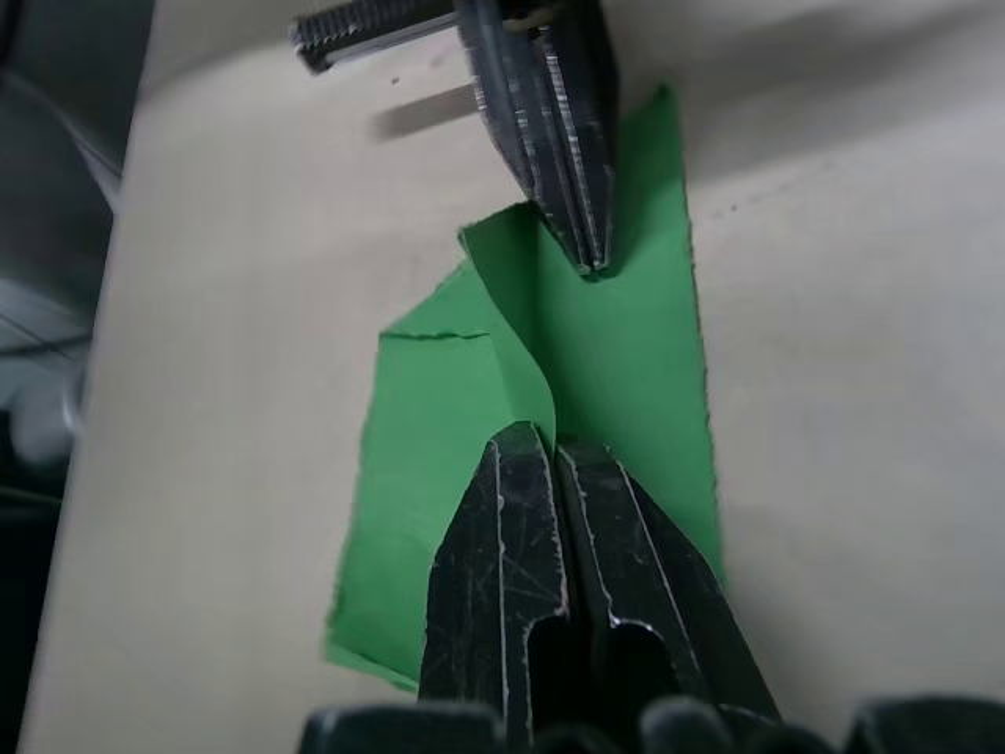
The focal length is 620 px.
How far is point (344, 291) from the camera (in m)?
0.14
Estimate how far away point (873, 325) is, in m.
0.11
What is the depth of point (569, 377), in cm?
11.5
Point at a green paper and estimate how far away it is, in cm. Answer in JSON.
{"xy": [518, 338], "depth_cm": 11.4}
